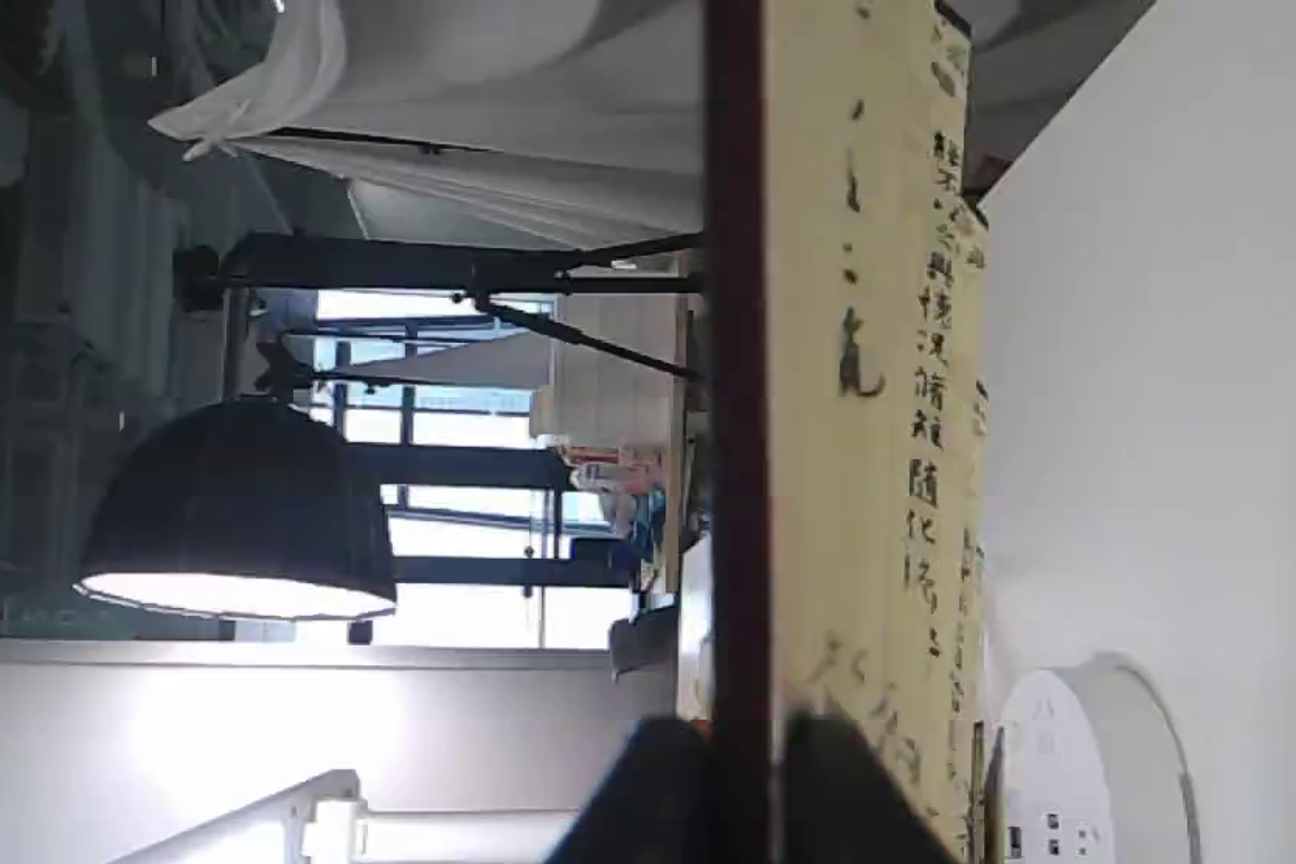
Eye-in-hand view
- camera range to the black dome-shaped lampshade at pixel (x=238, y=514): 340.9 centimeters
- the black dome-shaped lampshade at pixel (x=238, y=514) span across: 66.9 centimeters
